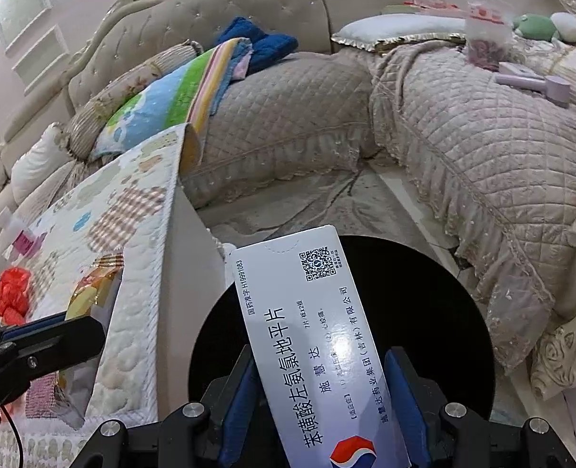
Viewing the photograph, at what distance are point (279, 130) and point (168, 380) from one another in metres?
0.92

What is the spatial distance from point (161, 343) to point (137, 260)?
3.72 inches

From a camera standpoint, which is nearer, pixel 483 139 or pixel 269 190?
pixel 483 139

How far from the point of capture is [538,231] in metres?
0.34

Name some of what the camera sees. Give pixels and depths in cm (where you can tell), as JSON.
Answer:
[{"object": "wrapper", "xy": [93, 288]}, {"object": "table", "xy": [135, 236], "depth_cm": 28.6}]

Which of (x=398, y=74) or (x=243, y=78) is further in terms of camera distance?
(x=243, y=78)

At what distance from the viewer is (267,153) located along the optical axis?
1.03 m

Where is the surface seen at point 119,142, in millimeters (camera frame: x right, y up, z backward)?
(-597, 343, -889)

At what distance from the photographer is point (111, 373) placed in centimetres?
17.8

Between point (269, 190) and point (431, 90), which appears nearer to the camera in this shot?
point (431, 90)

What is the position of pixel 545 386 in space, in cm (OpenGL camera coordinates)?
(50.7, -28.2, -35.2)

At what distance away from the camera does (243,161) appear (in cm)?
103.2

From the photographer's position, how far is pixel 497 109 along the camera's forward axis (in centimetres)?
45.5

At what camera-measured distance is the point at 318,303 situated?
10.7 centimetres

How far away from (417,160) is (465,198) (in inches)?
10.48

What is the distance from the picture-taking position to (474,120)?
1.624 ft

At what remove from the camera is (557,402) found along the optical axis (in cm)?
35.9

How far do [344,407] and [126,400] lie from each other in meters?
0.16
